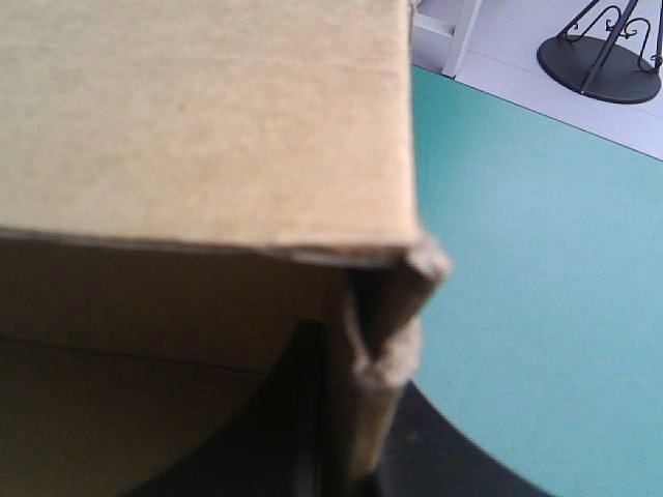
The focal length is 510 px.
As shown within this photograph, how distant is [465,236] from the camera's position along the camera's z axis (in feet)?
1.087

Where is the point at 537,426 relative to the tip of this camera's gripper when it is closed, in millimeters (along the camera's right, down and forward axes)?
(99, 66, 128)

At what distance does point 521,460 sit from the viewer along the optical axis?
0.783 ft

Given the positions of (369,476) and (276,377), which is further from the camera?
(276,377)

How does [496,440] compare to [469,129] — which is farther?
[469,129]

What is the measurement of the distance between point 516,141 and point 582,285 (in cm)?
14.6

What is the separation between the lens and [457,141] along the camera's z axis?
0.405 meters

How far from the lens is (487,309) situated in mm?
294

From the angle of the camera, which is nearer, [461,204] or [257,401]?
[257,401]

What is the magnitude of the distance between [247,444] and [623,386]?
0.863ft

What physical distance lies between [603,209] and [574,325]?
11.2cm

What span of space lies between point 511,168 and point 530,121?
0.257 ft

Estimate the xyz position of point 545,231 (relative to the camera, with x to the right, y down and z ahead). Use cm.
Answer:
(14.3, 0.5, 34.3)

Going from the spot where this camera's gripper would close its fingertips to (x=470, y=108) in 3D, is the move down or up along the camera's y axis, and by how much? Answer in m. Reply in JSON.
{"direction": "up", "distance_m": 0.133}

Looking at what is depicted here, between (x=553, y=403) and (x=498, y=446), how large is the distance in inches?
1.57

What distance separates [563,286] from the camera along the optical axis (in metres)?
0.311

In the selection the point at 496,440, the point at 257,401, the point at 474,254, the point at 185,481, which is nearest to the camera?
the point at 185,481

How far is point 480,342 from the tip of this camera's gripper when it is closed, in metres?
0.179

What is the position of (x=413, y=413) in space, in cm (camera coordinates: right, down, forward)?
(1.3, 3.0, 8.1)

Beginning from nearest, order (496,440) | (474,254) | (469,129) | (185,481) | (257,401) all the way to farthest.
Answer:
1. (185,481)
2. (257,401)
3. (496,440)
4. (474,254)
5. (469,129)

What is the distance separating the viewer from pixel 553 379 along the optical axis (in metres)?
0.268

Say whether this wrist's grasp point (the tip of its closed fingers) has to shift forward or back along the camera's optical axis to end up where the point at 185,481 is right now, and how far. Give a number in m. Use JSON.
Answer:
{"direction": "back", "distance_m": 0.062}

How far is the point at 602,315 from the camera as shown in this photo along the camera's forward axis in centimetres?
30.0

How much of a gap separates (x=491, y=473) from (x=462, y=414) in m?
0.201

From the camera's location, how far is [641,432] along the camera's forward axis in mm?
254

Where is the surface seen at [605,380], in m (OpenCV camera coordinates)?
(0.144, 0.082, 0.271)

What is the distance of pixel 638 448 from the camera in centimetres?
24.8
